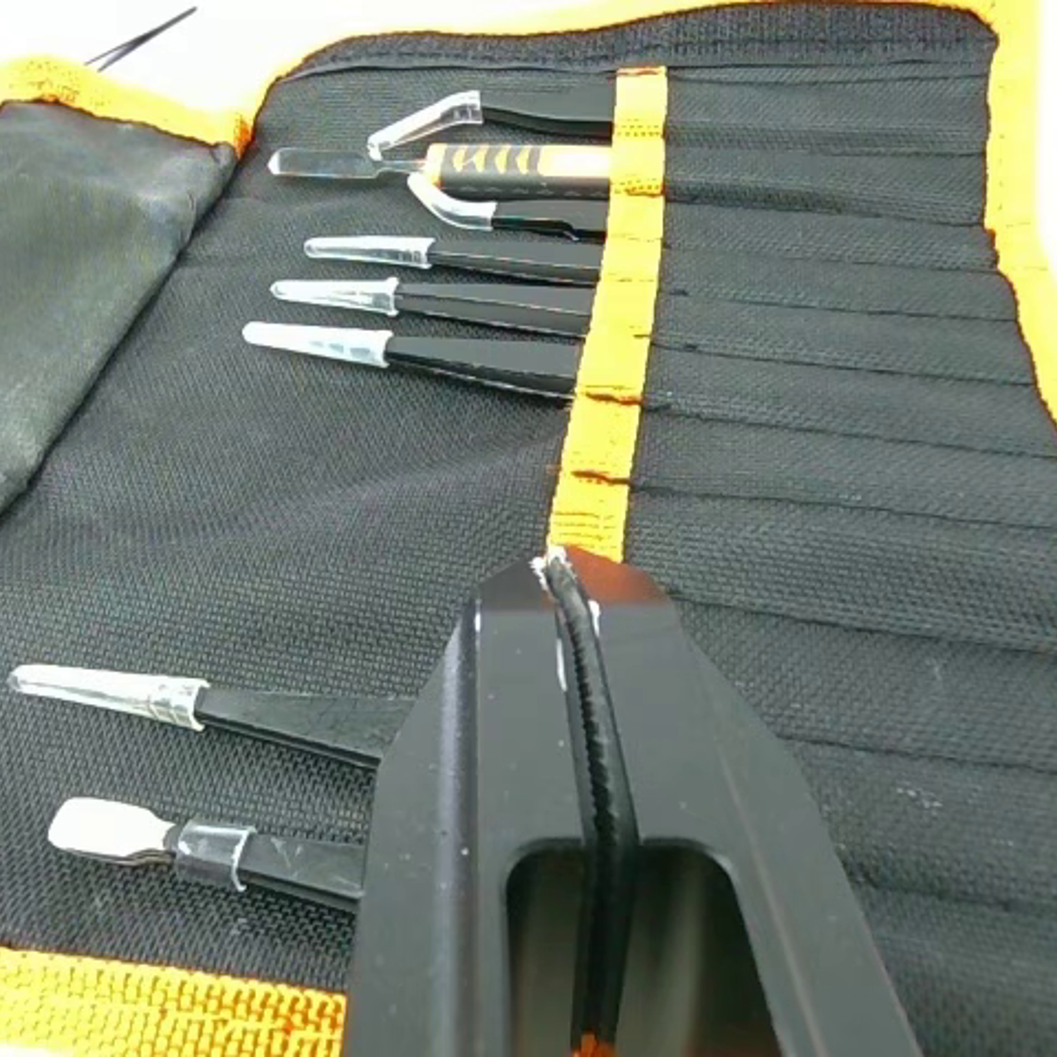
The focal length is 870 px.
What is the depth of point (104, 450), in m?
0.14
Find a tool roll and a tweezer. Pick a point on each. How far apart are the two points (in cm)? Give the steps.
Tool roll: pixel (34, 456), depth ≈ 13.5 cm
Tweezer: pixel (551, 309), depth ≈ 14.3 cm
Offset across the image ≈ 8.6 cm
Depth offset = 14.3 - 13.5 = 0.8 cm
Straight-line distance = sqrt(offset across the image^2 + depth offset^2) = sqrt(8.6^2 + 0.8^2) = 8.6 cm
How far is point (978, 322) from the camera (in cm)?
13.4
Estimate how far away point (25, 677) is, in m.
0.11
